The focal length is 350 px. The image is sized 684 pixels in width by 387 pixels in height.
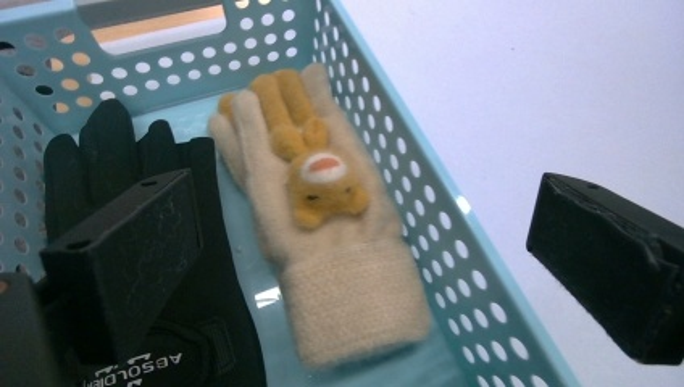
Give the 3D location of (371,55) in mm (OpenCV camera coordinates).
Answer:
(17, -77, 195)

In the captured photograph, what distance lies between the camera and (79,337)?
0.06m

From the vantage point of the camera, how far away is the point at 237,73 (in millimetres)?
272

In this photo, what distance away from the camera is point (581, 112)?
0.30 meters

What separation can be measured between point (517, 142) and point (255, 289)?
0.23 meters

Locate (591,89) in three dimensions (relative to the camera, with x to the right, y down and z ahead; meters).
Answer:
(0.226, -0.095, 0.315)

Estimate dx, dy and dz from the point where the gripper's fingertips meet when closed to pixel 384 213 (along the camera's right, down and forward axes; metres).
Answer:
(0.013, 0.009, 0.081)

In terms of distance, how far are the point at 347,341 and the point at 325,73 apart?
6.99 inches

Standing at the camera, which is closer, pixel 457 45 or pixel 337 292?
pixel 337 292

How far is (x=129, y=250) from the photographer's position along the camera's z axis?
0.07 meters

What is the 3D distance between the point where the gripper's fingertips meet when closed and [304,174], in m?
0.08

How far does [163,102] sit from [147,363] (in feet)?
0.61

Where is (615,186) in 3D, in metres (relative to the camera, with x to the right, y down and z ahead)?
(0.212, -0.006, 0.269)

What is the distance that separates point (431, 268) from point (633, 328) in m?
0.13

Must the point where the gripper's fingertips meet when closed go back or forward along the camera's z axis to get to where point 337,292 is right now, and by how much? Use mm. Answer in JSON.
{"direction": "forward", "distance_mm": 60}

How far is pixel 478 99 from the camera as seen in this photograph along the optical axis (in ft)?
0.98

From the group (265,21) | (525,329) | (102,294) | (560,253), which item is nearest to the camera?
(102,294)

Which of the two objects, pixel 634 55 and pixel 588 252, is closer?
pixel 588 252

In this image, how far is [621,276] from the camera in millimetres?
66

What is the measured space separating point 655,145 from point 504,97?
0.426ft

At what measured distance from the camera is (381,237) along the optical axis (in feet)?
0.62

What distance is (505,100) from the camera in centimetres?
30.1

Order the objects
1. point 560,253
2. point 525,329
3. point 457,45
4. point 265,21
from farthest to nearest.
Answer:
1. point 457,45
2. point 265,21
3. point 525,329
4. point 560,253

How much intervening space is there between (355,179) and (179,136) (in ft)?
0.48

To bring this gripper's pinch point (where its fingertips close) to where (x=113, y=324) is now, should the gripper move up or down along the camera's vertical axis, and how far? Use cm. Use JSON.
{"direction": "down", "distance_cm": 2.2}

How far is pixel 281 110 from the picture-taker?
0.762ft

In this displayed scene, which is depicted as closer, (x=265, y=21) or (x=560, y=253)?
(x=560, y=253)
